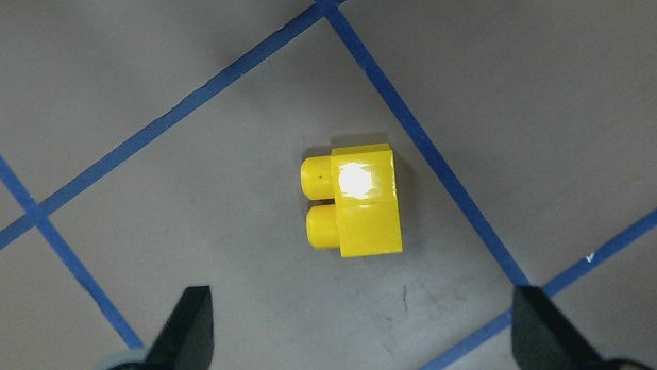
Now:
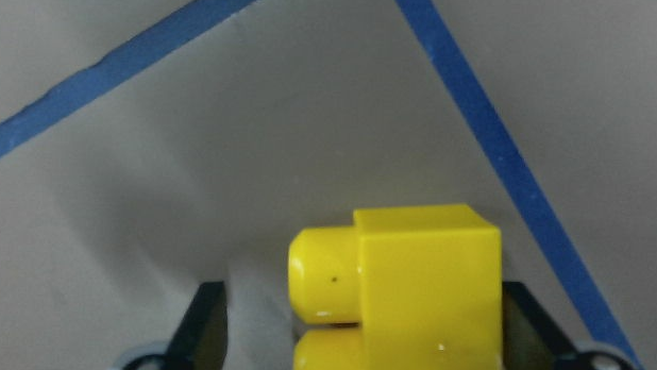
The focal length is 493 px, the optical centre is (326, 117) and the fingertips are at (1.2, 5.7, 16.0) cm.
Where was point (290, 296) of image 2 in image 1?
[302, 188]
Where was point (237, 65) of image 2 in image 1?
[270, 81]
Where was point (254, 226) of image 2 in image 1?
[284, 159]
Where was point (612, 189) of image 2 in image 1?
[462, 131]
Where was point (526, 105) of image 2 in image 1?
[415, 92]
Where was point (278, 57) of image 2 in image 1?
[289, 76]
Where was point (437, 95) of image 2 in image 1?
[369, 89]
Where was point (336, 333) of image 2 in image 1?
[325, 205]
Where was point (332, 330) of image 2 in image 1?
[322, 205]
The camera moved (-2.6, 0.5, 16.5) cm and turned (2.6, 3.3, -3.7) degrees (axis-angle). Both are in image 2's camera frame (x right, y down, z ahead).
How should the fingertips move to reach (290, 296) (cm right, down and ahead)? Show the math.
In image 1: (302, 188)
Lens distortion: small
Corrected for the turn = (302, 188) rotated by (-2.6, -3.3, 3.7) degrees = (268, 209)
Disparity in y = 209 - 296 = -87 px
Pixels from centre = 209 - 117 = 92 px
Depth = (focal length · move down - pixels from centre · move ahead) / disparity = (493 · 0.5 - 92 · 16.5) / (-87) = (246.5 - 1518) / (-87) = -1271.5 / (-87) = 14.6 cm
Right of the camera = (x - centre x) · depth / focal length = (290 - 326) · 14.6 / 493 = -1.1 cm
Down from the camera = (y - centre y) · depth / focal length = (296 - 117) · 14.6 / 493 = 5.3 cm
Offset = (right, down, depth) - fingertips = (-1.1, 5.3, 14.6) - (1.2, 5.7, 16.0) = (-2.3, -0.4, -1.4) cm
Would the fingertips close on that exact spot? maybe
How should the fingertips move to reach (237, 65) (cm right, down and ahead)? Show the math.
In image 1: (270, 81)
Lens distortion: small
Corrected for the turn = (270, 81) rotated by (-2.6, -3.3, 3.7) degrees = (243, 99)
Disparity in y = 99 - 65 = 34 px
Pixels from centre = 99 - 117 = -18 px
Depth = (focal length · move down - pixels from centre · move ahead) / disparity = (493 · 0.5 - (-18) · 16.5) / 34 = (246.5 - (-297)) / 34 = 543.5 / 34 = 16.0 cm
Right of the camera = (x - centre x) · depth / focal length = (237 - 326) · 16.0 / 493 = -2.9 cm
Down from the camera = (y - centre y) · depth / focal length = (65 - 117) · 16.0 / 493 = -1.7 cm
Offset = (right, down, depth) - fingertips = (-2.9, -1.7, 16.0) - (1.2, 5.7, 16.0) = (-4.1, -7.4, 0.0) cm
Would the fingertips close on that exact spot? no
